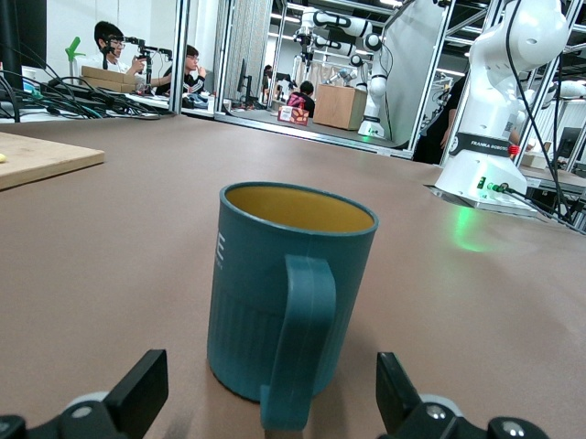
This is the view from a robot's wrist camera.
Query: gripper-frame offset to the mug at (x=294, y=242), in mm?
Result: Estimate: 10 mm right, 56 mm up and 17 mm back.
